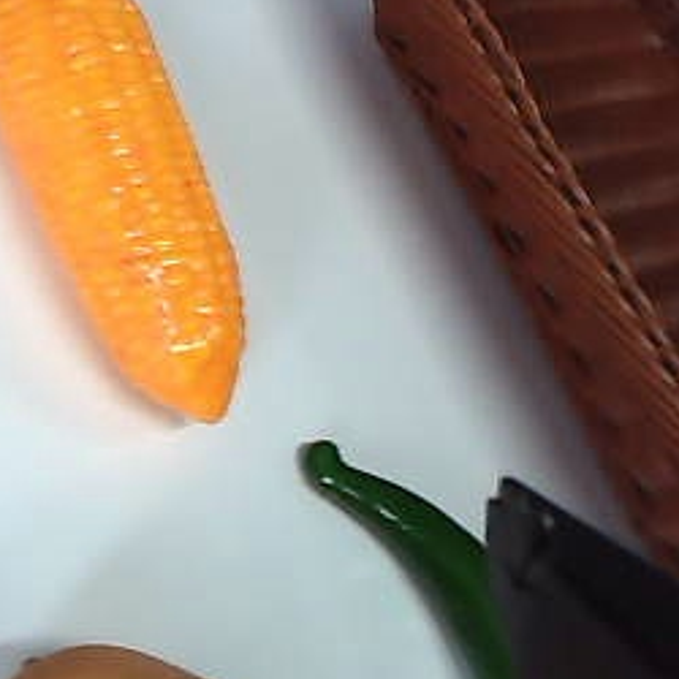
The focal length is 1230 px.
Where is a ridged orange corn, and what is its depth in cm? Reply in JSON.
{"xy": [71, 69], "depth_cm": 31.4}
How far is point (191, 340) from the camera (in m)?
0.301
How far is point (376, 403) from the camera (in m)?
0.369
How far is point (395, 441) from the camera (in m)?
0.365
